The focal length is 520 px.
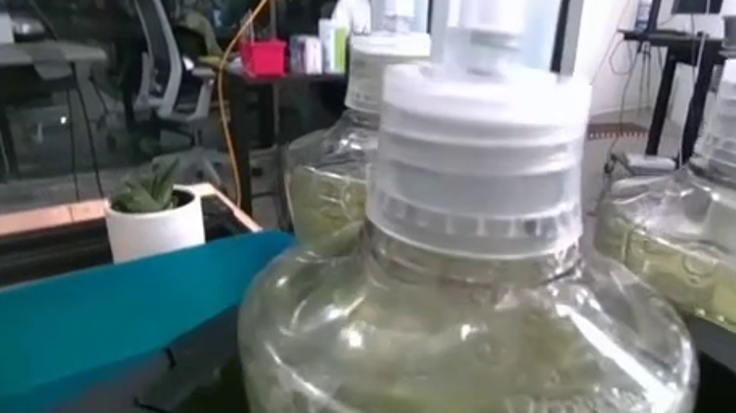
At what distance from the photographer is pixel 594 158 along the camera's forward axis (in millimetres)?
3467

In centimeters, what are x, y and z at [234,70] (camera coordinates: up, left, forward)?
(56.4, 54.7, 220.0)

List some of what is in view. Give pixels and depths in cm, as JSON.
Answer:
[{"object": "black office chair", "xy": [167, 55], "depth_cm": 277.0}]

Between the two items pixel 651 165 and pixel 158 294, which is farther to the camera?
pixel 651 165

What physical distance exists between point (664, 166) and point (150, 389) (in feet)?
11.35

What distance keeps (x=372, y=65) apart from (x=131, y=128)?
3504 millimetres

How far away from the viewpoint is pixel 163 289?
37.1cm

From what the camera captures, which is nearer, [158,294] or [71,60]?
[158,294]

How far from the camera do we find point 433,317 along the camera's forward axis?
0.07 metres

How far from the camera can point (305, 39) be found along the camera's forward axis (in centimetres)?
214.4

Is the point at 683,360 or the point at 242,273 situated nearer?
the point at 683,360

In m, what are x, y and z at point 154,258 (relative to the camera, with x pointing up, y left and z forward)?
(-0.036, 0.144, 0.363)

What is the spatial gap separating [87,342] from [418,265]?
0.35 m

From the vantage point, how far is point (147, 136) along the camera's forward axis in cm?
333.2

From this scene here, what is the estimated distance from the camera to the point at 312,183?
139mm

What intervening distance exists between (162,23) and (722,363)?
10.186 feet

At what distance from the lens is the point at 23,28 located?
36.22 inches

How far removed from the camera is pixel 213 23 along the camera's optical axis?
9.755 feet
